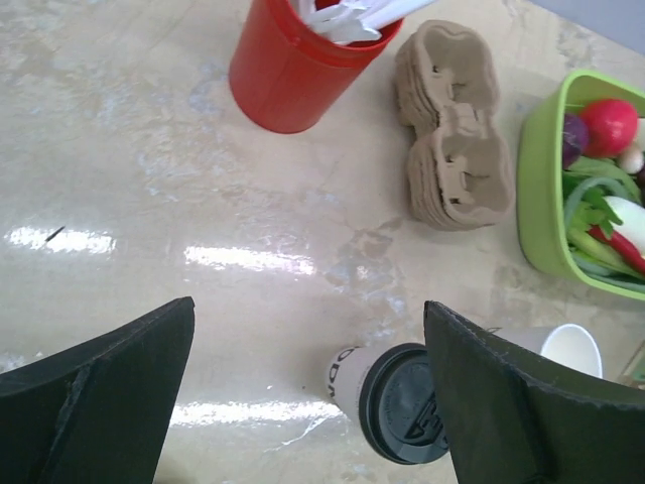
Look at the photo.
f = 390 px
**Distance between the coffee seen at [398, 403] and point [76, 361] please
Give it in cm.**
24.6 centimeters

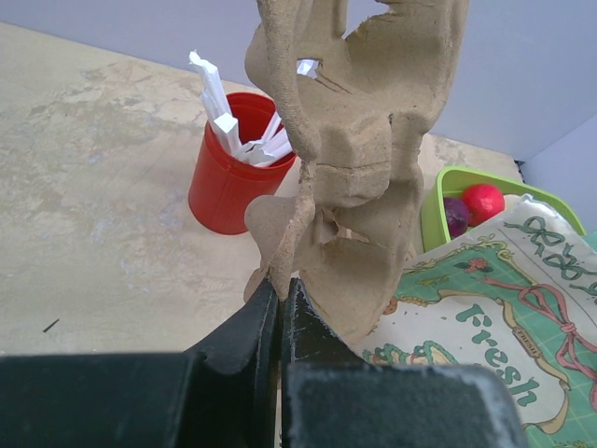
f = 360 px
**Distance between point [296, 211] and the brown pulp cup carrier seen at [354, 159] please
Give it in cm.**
2.8 centimeters

